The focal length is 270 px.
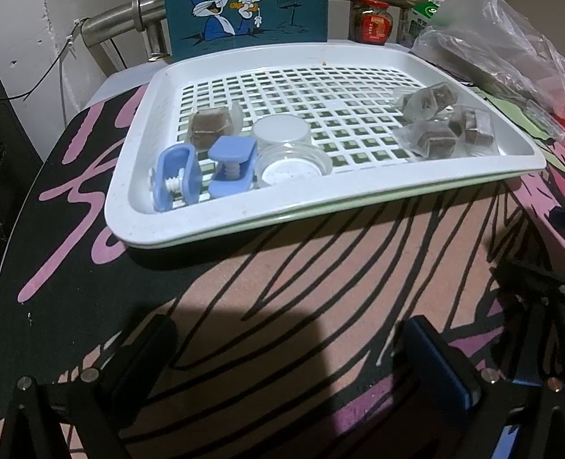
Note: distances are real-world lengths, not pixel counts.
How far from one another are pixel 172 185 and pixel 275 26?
37.7cm

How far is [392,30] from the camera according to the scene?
47.7 centimetres

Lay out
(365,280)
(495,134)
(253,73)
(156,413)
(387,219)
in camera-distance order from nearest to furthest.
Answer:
(156,413) → (365,280) → (387,219) → (495,134) → (253,73)

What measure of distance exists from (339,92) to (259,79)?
0.279ft

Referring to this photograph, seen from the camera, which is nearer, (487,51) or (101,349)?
(101,349)

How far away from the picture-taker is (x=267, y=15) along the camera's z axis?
33.9cm

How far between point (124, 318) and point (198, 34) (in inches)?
16.30

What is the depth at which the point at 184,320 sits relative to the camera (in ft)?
0.379

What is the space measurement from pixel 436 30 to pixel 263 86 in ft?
1.213

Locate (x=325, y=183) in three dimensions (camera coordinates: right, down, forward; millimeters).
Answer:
(18, -19, 112)

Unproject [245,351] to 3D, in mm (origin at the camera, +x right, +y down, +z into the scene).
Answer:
(-16, 51, 107)

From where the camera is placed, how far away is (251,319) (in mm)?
116

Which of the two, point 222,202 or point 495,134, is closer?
point 222,202

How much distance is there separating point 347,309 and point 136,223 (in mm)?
100

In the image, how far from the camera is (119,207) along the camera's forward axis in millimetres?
112

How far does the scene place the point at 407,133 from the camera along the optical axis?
0.555 ft

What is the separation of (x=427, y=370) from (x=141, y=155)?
0.578 feet

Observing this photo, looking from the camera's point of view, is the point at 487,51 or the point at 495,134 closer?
the point at 495,134

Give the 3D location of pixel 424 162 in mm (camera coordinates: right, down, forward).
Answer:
(71, -34, 121)

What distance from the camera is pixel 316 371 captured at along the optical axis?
0.101m

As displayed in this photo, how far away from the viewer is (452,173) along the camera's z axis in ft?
0.388

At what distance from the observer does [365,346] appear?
0.349 feet

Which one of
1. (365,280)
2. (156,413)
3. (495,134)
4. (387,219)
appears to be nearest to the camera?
(156,413)
